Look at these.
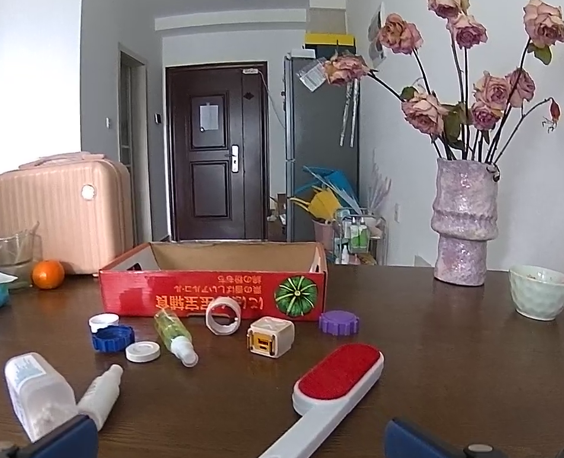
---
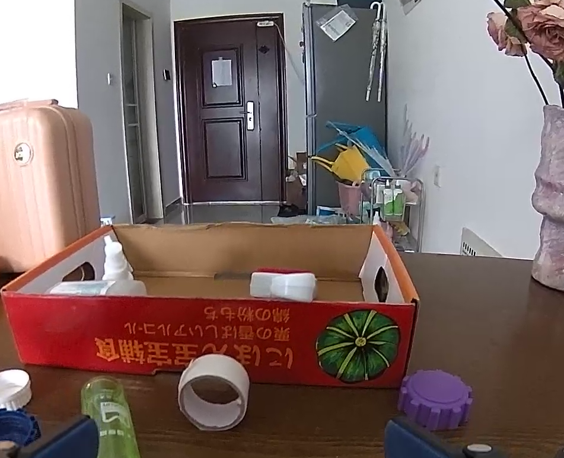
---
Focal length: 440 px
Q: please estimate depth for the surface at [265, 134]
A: 4.764 m
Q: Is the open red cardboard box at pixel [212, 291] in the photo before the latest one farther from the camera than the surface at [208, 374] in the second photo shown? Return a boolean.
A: True
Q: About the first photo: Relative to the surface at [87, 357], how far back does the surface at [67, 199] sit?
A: 0.325 m
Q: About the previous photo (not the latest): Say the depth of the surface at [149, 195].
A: 4.387 m
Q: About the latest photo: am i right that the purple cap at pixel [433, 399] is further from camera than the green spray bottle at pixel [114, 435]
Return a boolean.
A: True
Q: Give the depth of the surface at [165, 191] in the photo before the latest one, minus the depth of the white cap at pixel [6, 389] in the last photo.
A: 4.774 m
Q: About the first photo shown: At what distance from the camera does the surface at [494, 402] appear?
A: 0.387 m
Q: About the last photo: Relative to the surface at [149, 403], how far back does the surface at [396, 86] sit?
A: 2.334 m
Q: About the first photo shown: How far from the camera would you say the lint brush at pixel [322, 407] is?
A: 0.345 m
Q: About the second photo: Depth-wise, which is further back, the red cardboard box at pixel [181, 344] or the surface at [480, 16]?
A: The surface at [480, 16]
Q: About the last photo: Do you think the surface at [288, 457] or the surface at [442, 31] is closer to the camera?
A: The surface at [288, 457]
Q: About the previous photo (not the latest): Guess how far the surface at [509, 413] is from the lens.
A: 0.365 m
